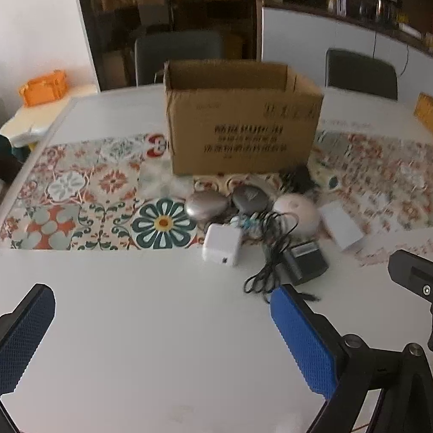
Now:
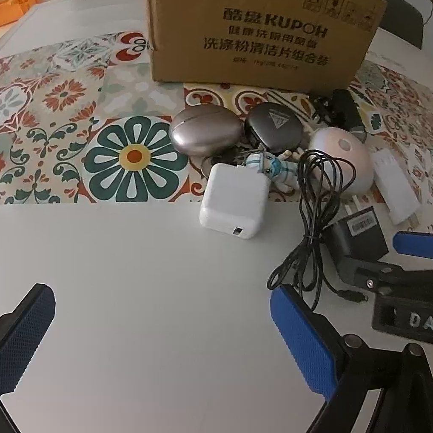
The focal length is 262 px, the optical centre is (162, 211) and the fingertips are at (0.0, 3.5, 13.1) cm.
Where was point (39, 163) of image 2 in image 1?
[101, 225]
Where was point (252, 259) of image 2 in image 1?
[236, 281]
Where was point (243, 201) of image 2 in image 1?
[227, 243]
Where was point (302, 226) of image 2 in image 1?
[264, 256]
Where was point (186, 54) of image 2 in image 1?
[194, 156]
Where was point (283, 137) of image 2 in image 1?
[254, 205]
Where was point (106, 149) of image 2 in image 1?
[145, 218]
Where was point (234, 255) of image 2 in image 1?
[223, 279]
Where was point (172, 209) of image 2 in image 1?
[185, 252]
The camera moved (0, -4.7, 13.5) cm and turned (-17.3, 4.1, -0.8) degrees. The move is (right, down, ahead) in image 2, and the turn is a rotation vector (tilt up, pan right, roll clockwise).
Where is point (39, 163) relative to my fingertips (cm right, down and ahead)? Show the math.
Match in image 1: (101, 225)
Lens distortion: too large to triangulate
Estimated depth ≈ 22.7 cm
Right of the camera ≈ -11.7 cm
Down from the camera ≈ -4.6 cm
From the fingertips = (right, down, depth) - fingertips = (-11.7, -4.6, 22.7) - (0.0, 3.5, 13.1) = (-11.7, -8.1, 9.6) cm
Would the fingertips close on that exact spot? no
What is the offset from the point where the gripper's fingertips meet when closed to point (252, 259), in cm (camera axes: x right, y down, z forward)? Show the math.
Match in image 1: (236, 281)
Lens distortion: small
Corrected for the turn = (236, 281) rotated by (17.3, -4.1, 0.8) degrees = (214, 201)
Disparity in y = 201 - 259 = -58 px
Pixels from centre = 201 - 211 = -10 px
Depth = (focal length · move down - pixels from centre · move ahead) / disparity = (262 · (-4.7) - (-10) · 13.5) / (-58) = (-1231.4 - (-135)) / (-58) = -1096.4 / (-58) = 18.9 cm
Right of the camera ≈ 6.9 cm
Down from the camera ≈ 3.7 cm
From the fingertips = (right, down, depth) - fingertips = (6.9, 3.7, 18.9) - (0.0, 3.5, 13.1) = (6.9, 0.2, 5.8) cm
Would the fingertips close on that exact spot? no
